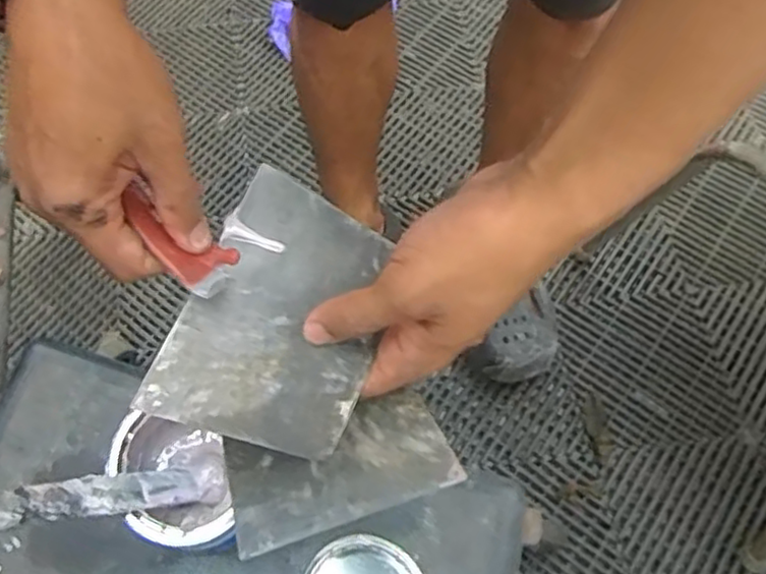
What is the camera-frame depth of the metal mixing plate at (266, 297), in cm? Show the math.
Opposite edges: (340, 210), (222, 436)
Actual size parallel to the image plane ≈ 13.2 cm
Size in pixels = √((340 - 222)² + (436 - 210)²) = 255 px
Focal length ≈ 690 px
Distance = focal length × actual size / size in pixels = 690 × 13.2 / 255 = 35.7 cm
